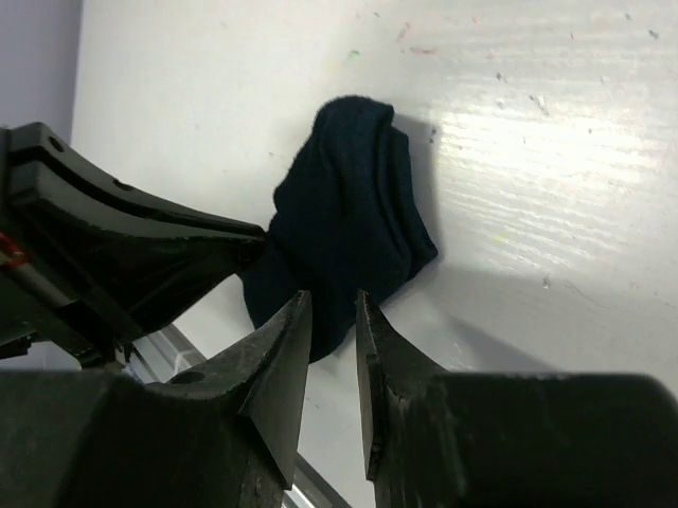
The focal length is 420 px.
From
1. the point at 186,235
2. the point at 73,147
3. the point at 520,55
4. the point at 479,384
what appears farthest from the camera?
the point at 73,147

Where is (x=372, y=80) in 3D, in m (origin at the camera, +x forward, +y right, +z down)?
(0.199, 0.012, -0.082)

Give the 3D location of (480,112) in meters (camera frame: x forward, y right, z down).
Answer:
(0.159, 0.051, -0.053)

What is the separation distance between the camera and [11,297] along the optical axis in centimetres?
15.4

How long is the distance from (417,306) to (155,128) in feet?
1.08

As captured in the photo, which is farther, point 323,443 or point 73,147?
point 73,147

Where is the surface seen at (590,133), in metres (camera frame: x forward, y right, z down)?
(0.132, 0.078, -0.038)

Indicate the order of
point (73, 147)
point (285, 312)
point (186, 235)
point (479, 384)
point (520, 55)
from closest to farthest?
point (479, 384), point (285, 312), point (520, 55), point (186, 235), point (73, 147)

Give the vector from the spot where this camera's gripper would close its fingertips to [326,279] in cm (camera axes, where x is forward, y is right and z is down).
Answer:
(5.2, -0.5, -0.5)

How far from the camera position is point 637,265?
12.3 centimetres

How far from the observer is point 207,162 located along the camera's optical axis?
314 mm

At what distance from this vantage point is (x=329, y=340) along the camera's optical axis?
205 millimetres

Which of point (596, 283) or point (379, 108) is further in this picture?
point (379, 108)

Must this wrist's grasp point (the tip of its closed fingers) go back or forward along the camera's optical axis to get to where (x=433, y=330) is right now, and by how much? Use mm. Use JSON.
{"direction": "forward", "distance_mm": 23}

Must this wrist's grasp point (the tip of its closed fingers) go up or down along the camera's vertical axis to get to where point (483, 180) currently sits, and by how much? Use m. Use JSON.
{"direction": "up", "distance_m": 0.046}

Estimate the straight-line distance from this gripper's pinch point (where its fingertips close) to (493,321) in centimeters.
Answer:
6.0

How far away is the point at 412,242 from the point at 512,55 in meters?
0.08

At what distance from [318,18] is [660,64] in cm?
16.8

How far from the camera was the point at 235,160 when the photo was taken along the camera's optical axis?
11.23 inches

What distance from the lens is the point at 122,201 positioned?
0.625ft

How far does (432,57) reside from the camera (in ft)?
0.57

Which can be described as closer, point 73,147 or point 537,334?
point 537,334

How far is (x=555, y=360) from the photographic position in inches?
5.46

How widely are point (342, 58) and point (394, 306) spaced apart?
0.423 feet

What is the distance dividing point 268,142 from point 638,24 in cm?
19.2

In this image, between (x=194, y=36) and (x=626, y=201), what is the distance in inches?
13.21

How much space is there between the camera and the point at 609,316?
0.13m
